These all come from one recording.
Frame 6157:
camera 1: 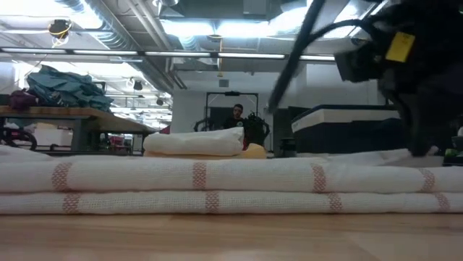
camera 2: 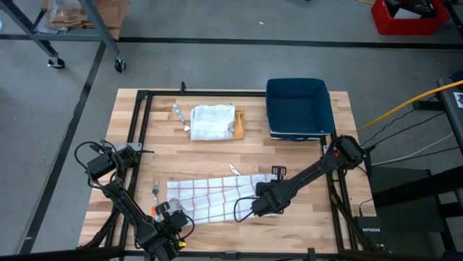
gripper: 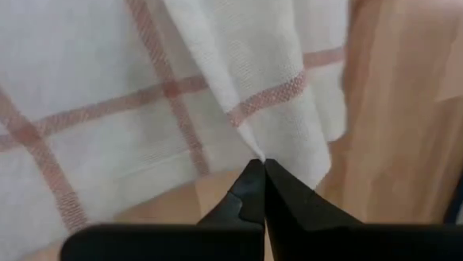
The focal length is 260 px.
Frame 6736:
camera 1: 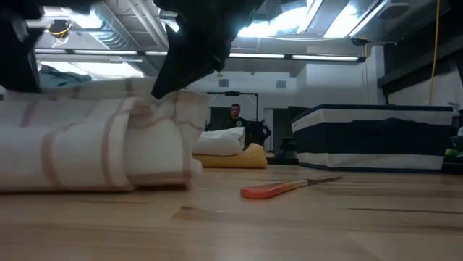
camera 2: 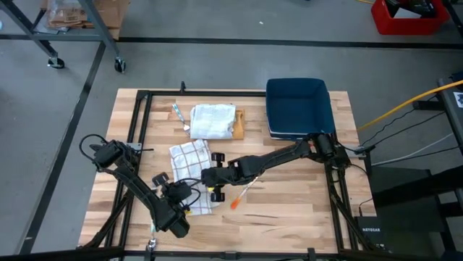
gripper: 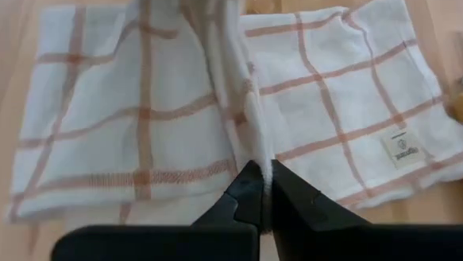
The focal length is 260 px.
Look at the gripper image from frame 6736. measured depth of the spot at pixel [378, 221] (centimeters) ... 20.4
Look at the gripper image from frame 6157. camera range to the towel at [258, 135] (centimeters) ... 12.8
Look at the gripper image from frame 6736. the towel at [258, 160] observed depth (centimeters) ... 10.4
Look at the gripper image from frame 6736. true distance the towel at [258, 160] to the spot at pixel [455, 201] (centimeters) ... 22.2
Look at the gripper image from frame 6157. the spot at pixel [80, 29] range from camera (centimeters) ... 9.7
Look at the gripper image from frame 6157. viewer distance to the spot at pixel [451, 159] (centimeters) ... 22.3
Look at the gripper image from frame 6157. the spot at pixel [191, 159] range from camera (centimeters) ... 13.0
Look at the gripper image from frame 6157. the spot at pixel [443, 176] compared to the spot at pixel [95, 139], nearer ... spot at pixel [95, 139]
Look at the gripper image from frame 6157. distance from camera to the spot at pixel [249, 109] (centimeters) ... 12.5
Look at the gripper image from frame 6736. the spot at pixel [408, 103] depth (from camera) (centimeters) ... 22.8
